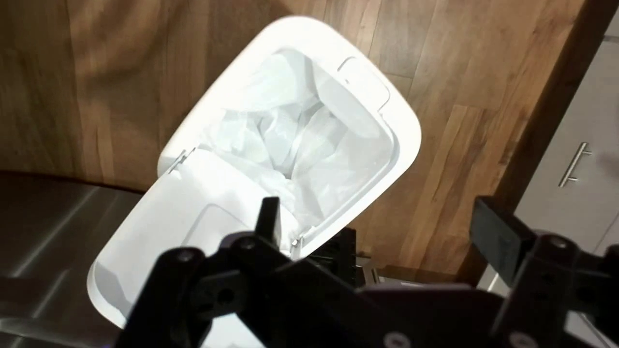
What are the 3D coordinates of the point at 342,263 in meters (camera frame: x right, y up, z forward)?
(0.105, -0.298, 1.203)

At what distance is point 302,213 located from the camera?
2.245ft

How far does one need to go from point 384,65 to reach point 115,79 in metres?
0.842

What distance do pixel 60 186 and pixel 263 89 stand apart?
935 mm

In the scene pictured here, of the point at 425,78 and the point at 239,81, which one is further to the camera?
the point at 425,78

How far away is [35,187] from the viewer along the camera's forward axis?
3.783 ft

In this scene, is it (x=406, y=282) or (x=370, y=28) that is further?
(x=406, y=282)

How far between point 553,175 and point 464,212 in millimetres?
324

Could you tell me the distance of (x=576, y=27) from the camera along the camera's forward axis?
42.02 inches

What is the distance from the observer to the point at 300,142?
2.690 ft

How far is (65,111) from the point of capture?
3.747 ft

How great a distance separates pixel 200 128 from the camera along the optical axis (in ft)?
1.854

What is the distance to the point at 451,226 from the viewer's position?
1363 millimetres

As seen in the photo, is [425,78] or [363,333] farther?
[425,78]

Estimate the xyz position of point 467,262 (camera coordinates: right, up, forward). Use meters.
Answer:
(0.632, -0.354, 1.436)

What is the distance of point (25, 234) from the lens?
966mm

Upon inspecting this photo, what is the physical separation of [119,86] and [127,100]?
47mm
